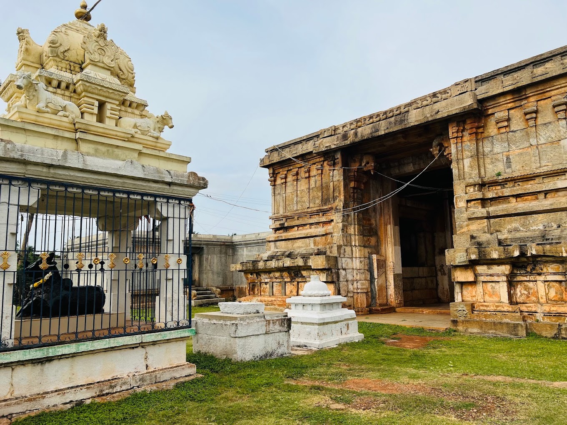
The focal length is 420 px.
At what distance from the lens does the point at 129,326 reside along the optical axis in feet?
17.8

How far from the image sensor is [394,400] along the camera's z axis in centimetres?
447

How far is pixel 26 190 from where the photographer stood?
15.0 ft

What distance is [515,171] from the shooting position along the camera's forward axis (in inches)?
391

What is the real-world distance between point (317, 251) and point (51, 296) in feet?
31.9

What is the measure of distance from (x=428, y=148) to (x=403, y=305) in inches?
223

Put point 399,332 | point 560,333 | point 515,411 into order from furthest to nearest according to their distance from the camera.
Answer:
point 399,332 → point 560,333 → point 515,411

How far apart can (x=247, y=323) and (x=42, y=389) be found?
9.12 feet

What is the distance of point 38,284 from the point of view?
18.3 ft

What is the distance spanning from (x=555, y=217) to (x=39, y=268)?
9.92 metres

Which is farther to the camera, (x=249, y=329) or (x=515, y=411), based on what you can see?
(x=249, y=329)

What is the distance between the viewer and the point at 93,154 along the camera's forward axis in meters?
5.12

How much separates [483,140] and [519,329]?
186 inches

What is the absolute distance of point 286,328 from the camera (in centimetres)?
687

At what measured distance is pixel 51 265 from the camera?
5133 millimetres

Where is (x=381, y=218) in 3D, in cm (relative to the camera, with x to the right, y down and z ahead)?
(347, 23, 1482)

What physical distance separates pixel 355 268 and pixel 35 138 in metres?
10.3

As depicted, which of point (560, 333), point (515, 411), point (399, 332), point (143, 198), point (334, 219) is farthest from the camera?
point (334, 219)

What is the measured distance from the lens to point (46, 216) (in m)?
4.73

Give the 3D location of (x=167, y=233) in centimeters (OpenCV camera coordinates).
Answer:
(-154, 28, 555)

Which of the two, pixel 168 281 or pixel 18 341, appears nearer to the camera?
pixel 18 341

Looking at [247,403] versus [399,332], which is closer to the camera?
[247,403]

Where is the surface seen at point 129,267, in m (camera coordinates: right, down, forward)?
(-2.69, 0.97, 7.36)
